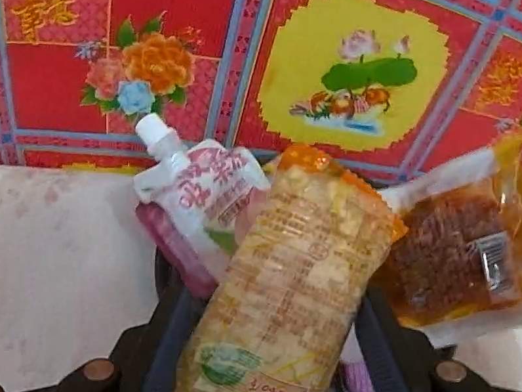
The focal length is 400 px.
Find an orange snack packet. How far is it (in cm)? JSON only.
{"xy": [260, 358], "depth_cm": 9.8}
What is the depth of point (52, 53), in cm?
19.5
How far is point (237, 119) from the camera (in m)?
0.25
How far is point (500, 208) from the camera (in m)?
0.12
